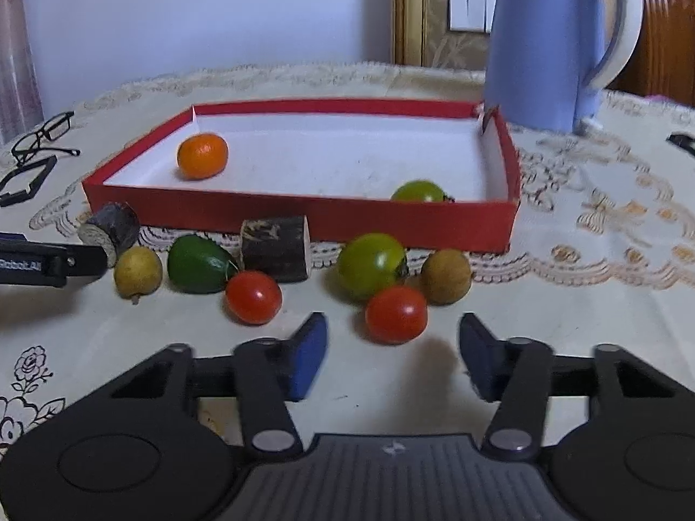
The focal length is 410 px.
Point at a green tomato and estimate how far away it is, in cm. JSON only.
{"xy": [371, 264], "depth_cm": 18.7}
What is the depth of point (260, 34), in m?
0.93
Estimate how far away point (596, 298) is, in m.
0.20
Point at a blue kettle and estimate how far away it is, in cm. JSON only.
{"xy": [552, 66], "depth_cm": 38.5}
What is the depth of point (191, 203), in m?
0.23
